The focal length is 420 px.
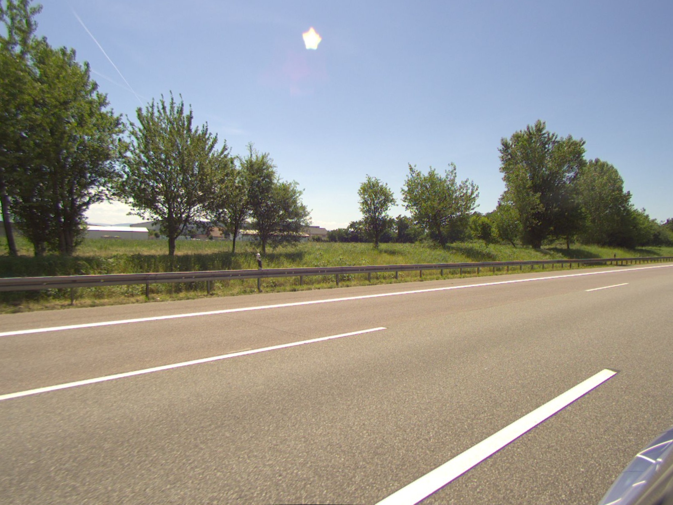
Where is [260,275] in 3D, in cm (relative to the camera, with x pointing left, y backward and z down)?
(269, -1468, 80)

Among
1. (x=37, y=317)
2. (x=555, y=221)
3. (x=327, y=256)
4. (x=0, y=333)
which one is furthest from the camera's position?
(x=555, y=221)

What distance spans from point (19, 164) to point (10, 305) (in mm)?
5337

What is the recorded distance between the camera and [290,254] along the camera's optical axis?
2142 cm

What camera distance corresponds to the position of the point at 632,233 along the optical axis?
71.2 meters

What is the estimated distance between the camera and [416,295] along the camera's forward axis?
13597 millimetres

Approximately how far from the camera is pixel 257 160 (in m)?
21.3

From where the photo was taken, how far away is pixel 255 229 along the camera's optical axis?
22.3 meters

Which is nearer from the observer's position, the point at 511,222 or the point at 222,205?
the point at 222,205

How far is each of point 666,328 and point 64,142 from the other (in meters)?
17.1

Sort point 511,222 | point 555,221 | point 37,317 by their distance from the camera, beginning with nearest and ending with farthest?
point 37,317 < point 511,222 < point 555,221

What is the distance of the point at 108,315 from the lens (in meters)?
9.06

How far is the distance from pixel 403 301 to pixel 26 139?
12.8 meters

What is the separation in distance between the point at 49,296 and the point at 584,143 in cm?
5755

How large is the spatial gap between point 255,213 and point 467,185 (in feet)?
66.0

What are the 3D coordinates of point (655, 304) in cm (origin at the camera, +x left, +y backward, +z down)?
(-859, -1175, 134)

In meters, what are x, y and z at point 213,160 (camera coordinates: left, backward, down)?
(5.81, -19.41, -4.20)

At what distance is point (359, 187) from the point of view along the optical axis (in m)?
29.2

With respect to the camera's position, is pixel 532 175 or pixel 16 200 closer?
pixel 16 200

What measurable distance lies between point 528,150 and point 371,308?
49.5 metres

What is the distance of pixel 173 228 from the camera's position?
1827 cm

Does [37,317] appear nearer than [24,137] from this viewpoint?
Yes

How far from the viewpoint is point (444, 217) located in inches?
1364
